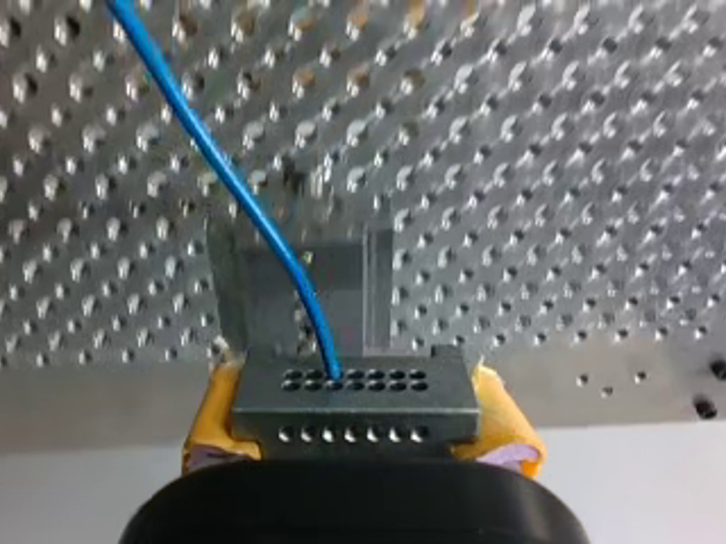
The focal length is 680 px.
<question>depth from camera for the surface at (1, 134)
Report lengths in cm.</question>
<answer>From where the picture was taken, the surface at (1, 134) is about 25.7 cm away.</answer>
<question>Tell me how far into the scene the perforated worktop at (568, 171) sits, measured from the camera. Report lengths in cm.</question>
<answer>Measured from the camera, the perforated worktop at (568, 171) is 28.5 cm away.</answer>
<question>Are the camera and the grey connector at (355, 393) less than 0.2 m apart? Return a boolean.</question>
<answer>True</answer>
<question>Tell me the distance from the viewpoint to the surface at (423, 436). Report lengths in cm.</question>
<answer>From the viewpoint of this photo, the surface at (423, 436) is 11.2 cm away.</answer>
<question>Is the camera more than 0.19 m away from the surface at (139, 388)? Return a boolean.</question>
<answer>True</answer>
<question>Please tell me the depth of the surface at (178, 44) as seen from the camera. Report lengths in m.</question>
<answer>The range from the camera to the surface at (178, 44) is 0.243 m.</answer>
